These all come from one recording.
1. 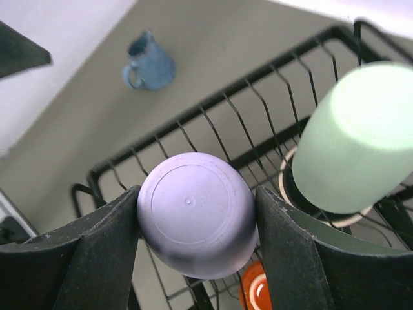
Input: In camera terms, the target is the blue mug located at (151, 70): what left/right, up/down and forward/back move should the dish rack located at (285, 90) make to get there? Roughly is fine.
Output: left by 26 centimetres; up by 5 centimetres; forward by 4 centimetres
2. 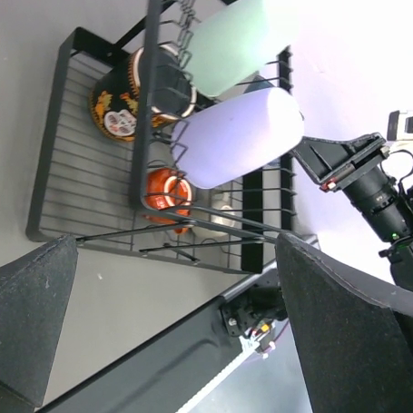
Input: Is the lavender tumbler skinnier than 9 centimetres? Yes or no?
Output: yes
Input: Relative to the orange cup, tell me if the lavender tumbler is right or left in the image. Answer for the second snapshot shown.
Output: right
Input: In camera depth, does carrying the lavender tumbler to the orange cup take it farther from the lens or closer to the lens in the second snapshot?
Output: farther
